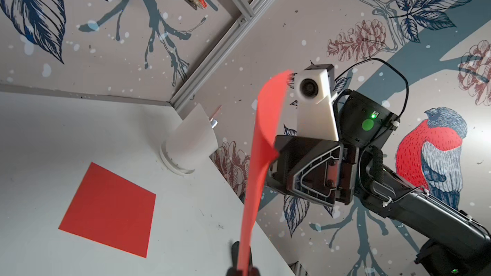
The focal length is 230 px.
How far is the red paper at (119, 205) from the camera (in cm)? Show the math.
Actual size ≈ 13.4 cm
Endpoints: (102, 243), (131, 182)
Size in the image = √((131 − 102)² + (243 − 182)²) = 68 px
Distance = focal length × actual size ÷ size in the image = 230 × 13.4 ÷ 68 = 45.3 cm
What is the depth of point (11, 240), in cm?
29.8
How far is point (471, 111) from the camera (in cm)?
65.4
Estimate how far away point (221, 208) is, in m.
0.703
